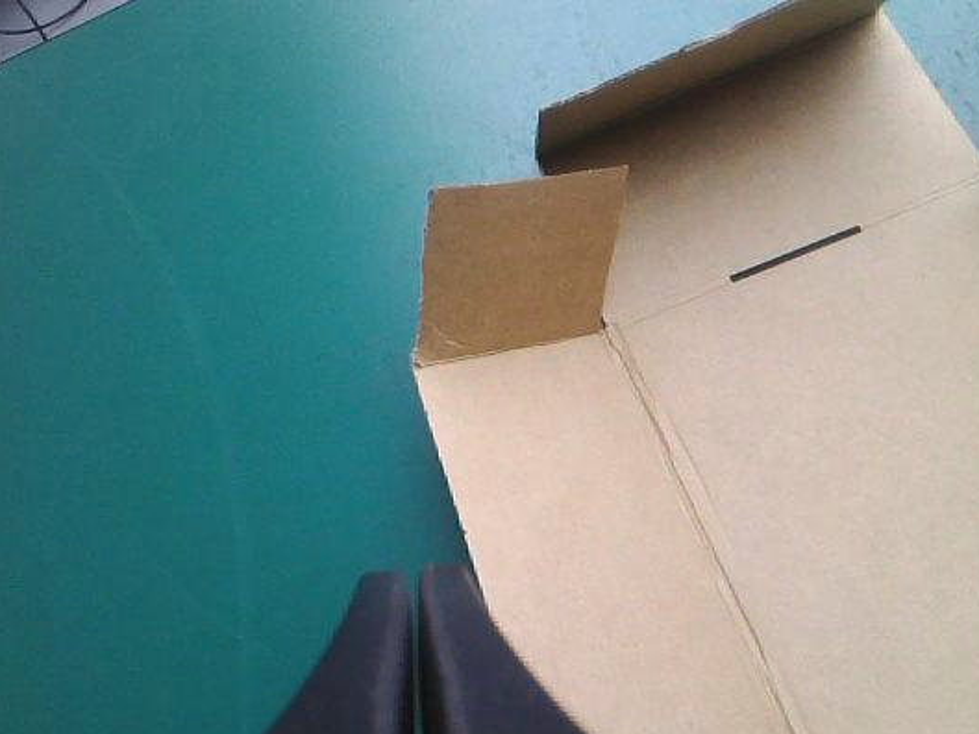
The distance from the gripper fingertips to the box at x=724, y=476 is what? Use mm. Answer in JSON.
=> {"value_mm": 307}
